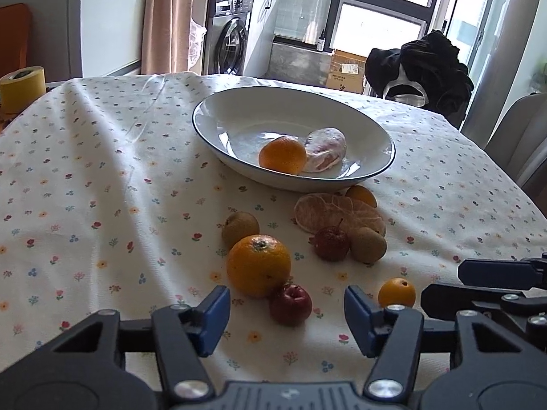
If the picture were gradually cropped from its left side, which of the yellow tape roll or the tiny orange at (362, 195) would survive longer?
The tiny orange.
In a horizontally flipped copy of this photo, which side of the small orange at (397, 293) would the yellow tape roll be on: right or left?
Right.
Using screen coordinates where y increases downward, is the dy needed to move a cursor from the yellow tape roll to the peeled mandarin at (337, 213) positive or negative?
Positive.
